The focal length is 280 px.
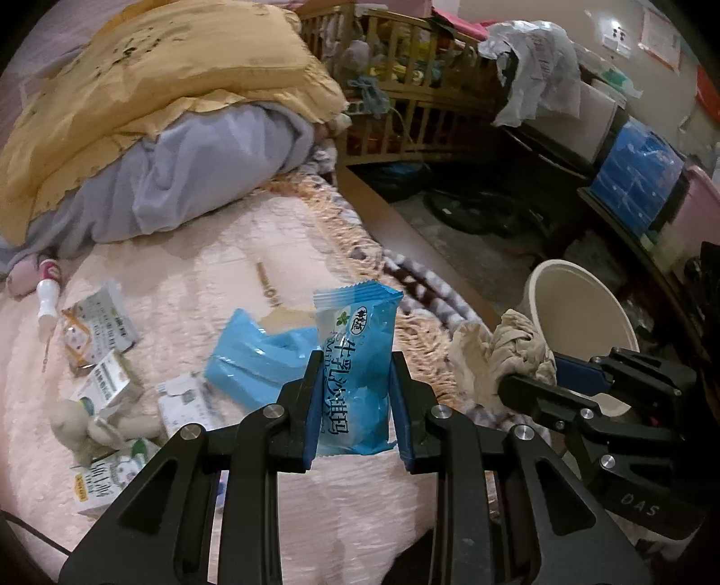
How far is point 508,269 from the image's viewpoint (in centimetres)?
102.3

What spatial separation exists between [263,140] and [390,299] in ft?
1.023

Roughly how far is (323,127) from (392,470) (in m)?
0.482

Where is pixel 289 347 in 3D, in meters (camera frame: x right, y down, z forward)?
(-0.053, 0.042, 0.212)

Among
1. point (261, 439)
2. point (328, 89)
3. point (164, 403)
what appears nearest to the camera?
point (261, 439)

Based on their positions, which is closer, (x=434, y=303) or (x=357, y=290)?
(x=357, y=290)

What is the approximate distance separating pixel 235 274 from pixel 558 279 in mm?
486

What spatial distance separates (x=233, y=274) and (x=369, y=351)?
0.236m

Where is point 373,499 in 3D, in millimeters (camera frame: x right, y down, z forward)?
(12, 145, 156)

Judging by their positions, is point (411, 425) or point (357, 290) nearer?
point (411, 425)

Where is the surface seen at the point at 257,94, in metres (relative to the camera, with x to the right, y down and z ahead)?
(-0.132, -0.266, 0.282)

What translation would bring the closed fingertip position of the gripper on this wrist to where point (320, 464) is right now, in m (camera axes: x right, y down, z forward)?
(-0.026, 0.090, 0.043)

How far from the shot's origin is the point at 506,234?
1.158 metres

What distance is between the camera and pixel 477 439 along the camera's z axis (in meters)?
0.064

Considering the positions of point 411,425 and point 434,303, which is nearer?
point 411,425

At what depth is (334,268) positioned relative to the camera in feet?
0.960

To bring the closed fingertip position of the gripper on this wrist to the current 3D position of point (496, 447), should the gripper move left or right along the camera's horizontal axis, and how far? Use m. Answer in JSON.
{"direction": "right", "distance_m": 0.042}

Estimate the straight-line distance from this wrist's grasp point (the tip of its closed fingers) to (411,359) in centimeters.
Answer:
11.3

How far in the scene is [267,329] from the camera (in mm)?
254

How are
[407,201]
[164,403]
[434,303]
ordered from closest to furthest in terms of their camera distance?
[164,403] < [434,303] < [407,201]

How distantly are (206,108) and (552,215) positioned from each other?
1428mm

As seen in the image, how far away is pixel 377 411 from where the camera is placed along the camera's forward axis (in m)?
0.106

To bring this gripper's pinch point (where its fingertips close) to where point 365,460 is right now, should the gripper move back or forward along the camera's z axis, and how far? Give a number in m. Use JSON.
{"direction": "forward", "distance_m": 0.045}

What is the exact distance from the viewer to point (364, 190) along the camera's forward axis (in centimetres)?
41.7

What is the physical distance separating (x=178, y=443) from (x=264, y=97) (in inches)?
15.19

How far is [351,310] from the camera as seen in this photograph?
112 millimetres

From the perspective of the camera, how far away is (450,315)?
0.835ft
